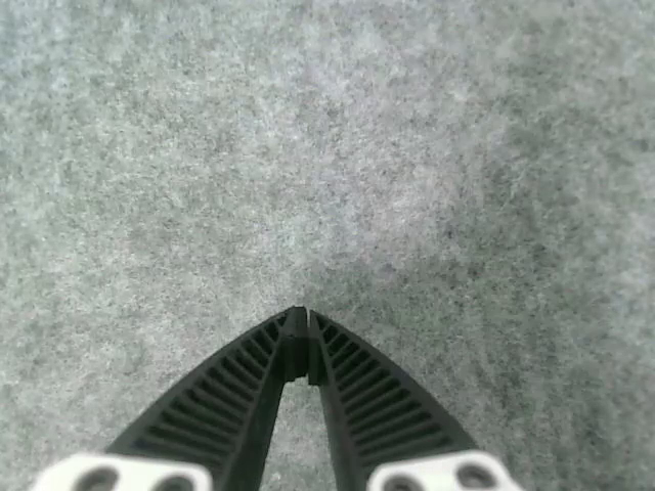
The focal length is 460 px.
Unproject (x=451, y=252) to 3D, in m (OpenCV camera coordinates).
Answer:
(0.033, 0.002, 0.133)

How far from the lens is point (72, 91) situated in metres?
0.147

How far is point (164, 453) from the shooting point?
0.075 meters

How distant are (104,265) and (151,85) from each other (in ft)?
0.189

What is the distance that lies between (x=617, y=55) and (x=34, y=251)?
0.185 meters

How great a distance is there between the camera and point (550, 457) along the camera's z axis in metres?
0.126

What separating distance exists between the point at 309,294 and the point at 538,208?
0.070 metres

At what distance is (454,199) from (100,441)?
0.125m

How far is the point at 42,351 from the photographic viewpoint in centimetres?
13.8

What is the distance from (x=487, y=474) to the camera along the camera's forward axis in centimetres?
7.0

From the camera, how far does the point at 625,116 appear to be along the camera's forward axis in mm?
134

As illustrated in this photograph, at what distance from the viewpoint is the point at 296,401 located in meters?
0.132

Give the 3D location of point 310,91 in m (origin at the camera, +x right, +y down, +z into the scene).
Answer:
(-0.008, -0.047, 0.141)

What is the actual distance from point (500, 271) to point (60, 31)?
157 millimetres

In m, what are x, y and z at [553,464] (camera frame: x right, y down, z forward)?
(0.058, 0.059, 0.125)

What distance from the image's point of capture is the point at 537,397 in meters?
0.128

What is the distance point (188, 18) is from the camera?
5.77 inches

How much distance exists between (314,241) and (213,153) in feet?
0.136
